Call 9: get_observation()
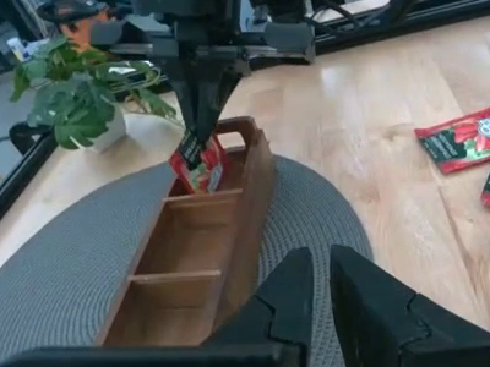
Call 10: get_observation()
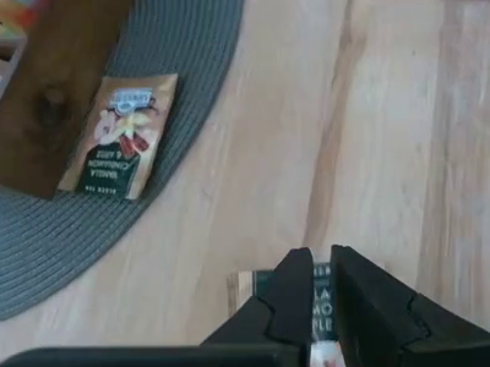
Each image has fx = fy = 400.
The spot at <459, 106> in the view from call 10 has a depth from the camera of 15.5 cm.
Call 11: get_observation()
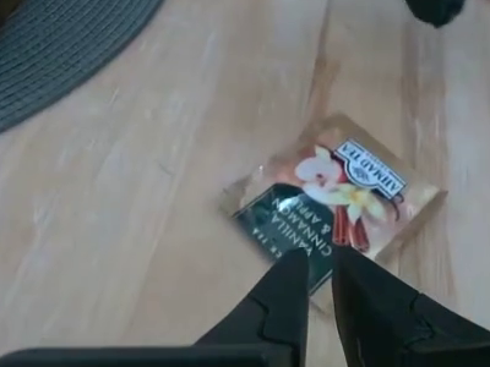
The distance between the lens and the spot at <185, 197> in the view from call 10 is 20.4 cm.
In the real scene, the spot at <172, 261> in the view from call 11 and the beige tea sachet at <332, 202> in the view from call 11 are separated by 6.8 cm, point to point.
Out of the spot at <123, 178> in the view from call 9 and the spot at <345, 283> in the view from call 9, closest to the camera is the spot at <345, 283> in the view from call 9.
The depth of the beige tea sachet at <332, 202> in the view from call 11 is 16.2 cm.
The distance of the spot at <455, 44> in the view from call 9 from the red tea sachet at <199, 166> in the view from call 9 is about 36.3 cm.
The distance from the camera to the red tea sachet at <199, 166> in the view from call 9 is 35.0 cm.
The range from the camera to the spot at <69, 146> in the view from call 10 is 25.4 cm.
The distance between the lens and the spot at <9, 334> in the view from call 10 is 22.6 cm.
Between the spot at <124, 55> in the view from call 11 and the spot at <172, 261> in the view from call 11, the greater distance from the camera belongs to the spot at <124, 55> in the view from call 11.
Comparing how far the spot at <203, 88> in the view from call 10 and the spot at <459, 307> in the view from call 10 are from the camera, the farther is the spot at <203, 88> in the view from call 10.
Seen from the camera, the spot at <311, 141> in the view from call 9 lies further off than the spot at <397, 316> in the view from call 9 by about 36.0 cm.
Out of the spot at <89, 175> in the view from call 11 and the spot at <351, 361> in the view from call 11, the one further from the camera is the spot at <89, 175> in the view from call 11.
